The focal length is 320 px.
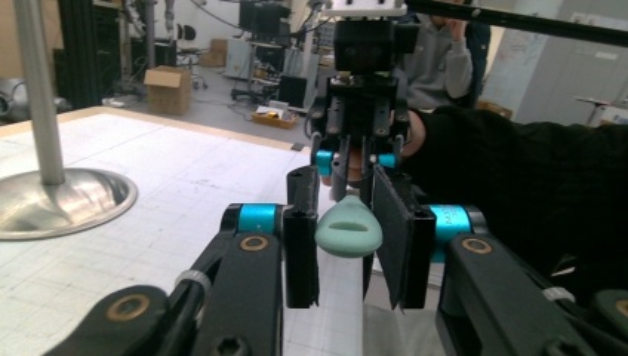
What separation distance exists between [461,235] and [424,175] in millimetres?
282

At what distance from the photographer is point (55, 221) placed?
0.948 ft

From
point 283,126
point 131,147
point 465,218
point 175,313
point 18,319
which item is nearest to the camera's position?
point 175,313

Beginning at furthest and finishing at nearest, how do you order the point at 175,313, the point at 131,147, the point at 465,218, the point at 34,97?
the point at 131,147
the point at 34,97
the point at 465,218
the point at 175,313

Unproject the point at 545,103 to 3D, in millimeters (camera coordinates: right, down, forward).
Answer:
(2814, -909, 3874)

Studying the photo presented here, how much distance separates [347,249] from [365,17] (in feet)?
0.606

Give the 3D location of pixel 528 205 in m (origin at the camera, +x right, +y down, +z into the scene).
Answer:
(0.222, 0.028, 0.331)

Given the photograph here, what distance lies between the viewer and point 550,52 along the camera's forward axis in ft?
12.225

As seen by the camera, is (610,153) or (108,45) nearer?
(610,153)

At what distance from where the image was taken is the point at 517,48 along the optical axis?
12.837 feet

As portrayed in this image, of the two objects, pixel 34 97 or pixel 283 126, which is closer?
pixel 34 97

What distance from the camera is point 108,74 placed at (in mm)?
2973

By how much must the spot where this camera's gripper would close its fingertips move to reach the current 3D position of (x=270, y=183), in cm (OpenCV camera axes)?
(-7.1, 0.0, 33.8)

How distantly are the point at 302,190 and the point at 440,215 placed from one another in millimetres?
36

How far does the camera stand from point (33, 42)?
27.3cm

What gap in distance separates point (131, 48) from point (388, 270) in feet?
12.341

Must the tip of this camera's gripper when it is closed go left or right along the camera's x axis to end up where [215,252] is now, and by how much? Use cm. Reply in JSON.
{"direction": "left", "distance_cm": 3.2}

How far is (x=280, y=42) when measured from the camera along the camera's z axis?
3562 millimetres

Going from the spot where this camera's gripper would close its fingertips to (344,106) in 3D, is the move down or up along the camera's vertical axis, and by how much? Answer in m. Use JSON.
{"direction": "up", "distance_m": 0.059}

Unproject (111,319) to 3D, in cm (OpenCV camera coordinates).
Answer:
(-3.2, 2.3, 5.1)

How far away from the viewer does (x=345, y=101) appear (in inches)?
9.33

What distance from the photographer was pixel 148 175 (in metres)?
0.408

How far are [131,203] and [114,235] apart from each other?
0.177 ft

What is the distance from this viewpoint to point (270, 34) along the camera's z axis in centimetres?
347.6

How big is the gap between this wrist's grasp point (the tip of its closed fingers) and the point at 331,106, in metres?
0.135

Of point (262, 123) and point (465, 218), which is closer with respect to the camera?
point (465, 218)

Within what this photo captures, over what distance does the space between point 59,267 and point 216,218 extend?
0.452ft
